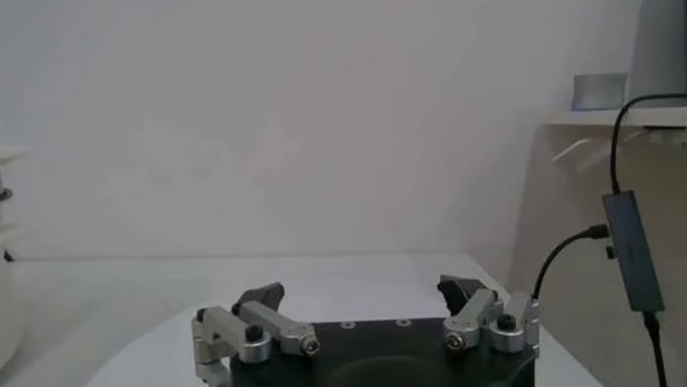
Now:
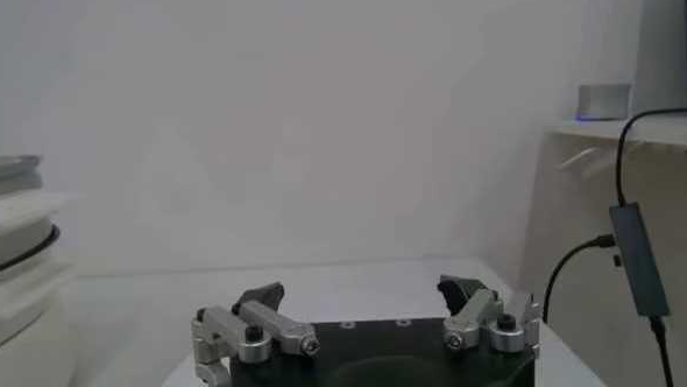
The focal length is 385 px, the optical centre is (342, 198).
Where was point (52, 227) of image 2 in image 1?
[4, 190]
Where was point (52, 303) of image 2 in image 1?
[1, 269]
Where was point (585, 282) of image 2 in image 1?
[575, 281]
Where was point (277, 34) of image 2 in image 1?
[266, 9]
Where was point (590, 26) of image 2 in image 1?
[588, 16]
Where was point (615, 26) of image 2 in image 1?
[613, 17]
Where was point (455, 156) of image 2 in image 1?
[446, 145]
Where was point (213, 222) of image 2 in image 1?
[192, 203]
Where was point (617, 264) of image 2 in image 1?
[610, 256]
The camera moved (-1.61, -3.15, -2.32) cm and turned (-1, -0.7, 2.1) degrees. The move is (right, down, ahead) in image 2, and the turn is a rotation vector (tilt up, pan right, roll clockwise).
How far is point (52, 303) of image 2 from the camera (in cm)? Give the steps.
Match in image 1: (1, 269)
Lens distortion: small
Corrected for the turn = (1, 269) rotated by (1, 0.7, -2.1) degrees = (13, 274)
Disparity in x = 13 − 52 = -39 px
Pixels from centre = 13 − 342 = -329 px
Depth = (focal length × move right − pixels from centre × move ahead) ÷ disparity = (385 × (-1.61) − (-329) × (-2.32)) ÷ (-39) = (-619.85 − 763.28) ÷ (-39) = -1383.13 ÷ (-39) = 35.5 cm
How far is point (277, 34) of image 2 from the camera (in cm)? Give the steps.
Match in image 1: (266, 9)
Lens distortion: small
Corrected for the turn = (266, 9) rotated by (1, 0.7, -2.1) degrees = (263, 4)
Disparity in y = 4 − 34 = -30 px
Pixels from centre = 4 − 198 = -194 px
Depth = (focal length × move down − pixels from centre × move ahead) ÷ disparity = (385 × (-3.15) − (-194) × (-2.32)) ÷ (-30) = (-1212.75 − 450.08) ÷ (-30) = -1662.83 ÷ (-30) = 55.4 cm
